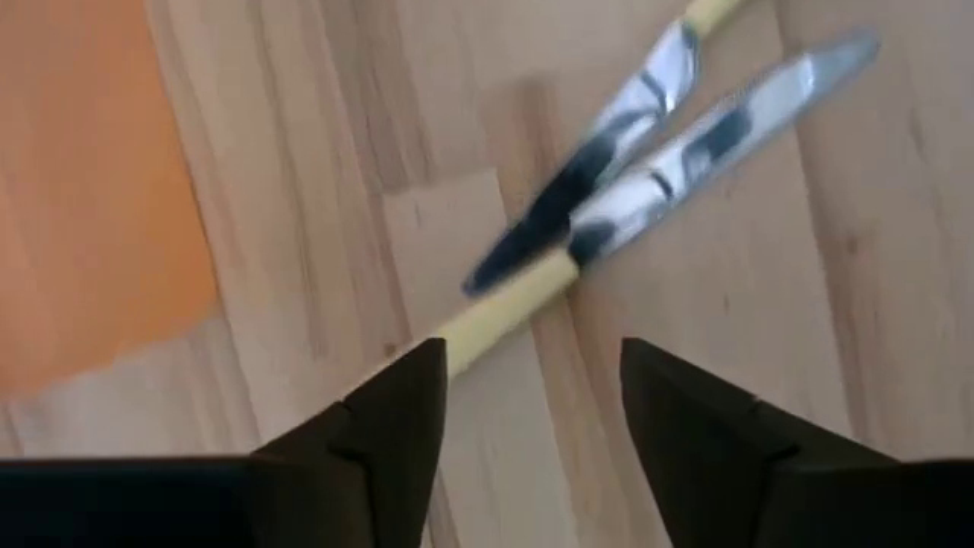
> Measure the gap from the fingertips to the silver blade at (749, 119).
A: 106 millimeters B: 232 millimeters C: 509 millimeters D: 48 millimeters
A
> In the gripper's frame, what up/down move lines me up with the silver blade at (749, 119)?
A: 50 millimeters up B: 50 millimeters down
A
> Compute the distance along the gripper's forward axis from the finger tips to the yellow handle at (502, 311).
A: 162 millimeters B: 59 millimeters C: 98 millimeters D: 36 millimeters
B
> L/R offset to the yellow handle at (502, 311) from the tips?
6 millimeters left
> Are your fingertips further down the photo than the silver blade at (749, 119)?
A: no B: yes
B
